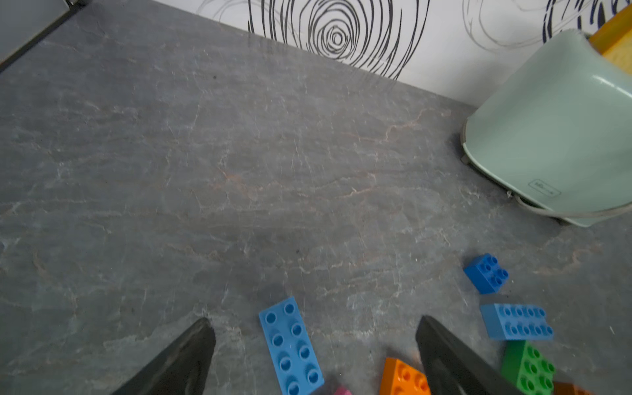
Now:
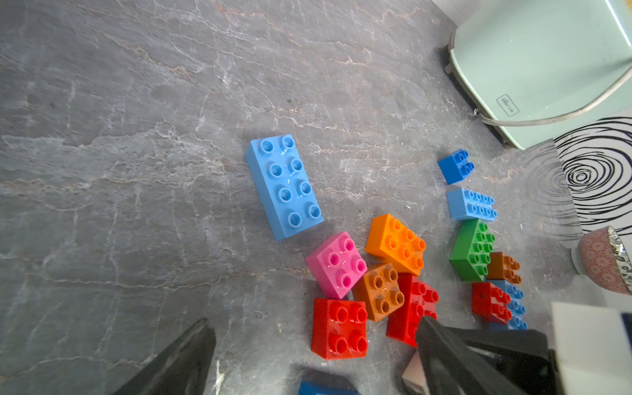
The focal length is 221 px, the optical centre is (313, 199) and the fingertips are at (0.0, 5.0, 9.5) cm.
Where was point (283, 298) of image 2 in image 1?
out of view
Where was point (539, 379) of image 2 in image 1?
out of view
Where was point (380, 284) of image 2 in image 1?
out of view
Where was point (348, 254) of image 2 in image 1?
out of view
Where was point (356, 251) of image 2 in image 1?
out of view
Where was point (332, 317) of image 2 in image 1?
out of view
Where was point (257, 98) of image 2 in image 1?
[270, 258]
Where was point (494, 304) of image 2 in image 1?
out of view
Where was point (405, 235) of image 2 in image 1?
[418, 387]
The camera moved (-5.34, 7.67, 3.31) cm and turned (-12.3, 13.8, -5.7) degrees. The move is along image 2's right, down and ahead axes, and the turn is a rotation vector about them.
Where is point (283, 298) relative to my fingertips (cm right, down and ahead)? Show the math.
In image 1: out of view, so can't triangulate
Estimated depth ≈ 14.7 cm
Right of the camera ≈ -2.0 cm
Down from the camera ≈ 6.1 cm
Offset = (right, down, depth) - fingertips = (-2.0, 6.1, 14.7) - (0.0, 5.0, 9.5) = (-2.0, 1.1, 5.2) cm
Between the fingers? no
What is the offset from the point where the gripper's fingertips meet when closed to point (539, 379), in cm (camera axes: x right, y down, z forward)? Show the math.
In image 1: out of view, so can't triangulate
Estimated depth ≈ 14.5 cm
Right of the camera ≈ 14.9 cm
Down from the camera ≈ 11.1 cm
Offset = (right, down, depth) - fingertips = (14.9, 11.1, 14.5) - (0.0, 5.0, 9.5) = (14.9, 6.1, 5.0) cm
Between the fingers? no
